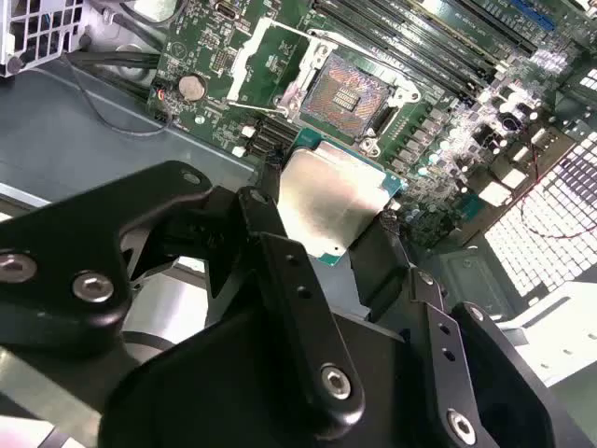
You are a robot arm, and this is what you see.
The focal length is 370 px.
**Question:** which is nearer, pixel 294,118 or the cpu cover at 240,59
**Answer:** cpu cover at 240,59

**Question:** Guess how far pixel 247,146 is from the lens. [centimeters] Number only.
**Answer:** 31.6

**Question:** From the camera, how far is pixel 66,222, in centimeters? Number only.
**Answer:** 7.2

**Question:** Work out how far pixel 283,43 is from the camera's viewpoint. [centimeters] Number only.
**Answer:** 27.5

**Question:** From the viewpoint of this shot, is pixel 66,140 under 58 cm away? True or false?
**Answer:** true

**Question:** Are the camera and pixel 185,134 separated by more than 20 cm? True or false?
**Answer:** true

